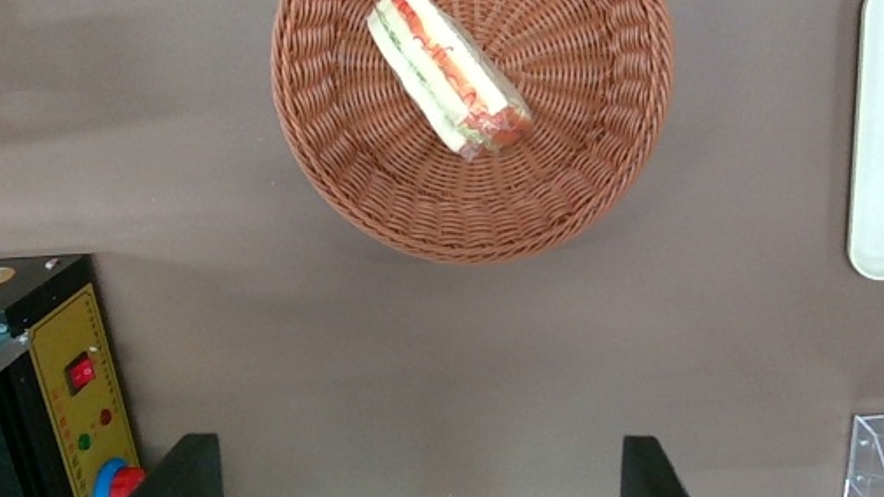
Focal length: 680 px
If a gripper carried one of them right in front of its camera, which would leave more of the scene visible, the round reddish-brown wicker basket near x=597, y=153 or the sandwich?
the sandwich
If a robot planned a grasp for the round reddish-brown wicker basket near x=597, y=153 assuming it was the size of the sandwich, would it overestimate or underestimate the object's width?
underestimate
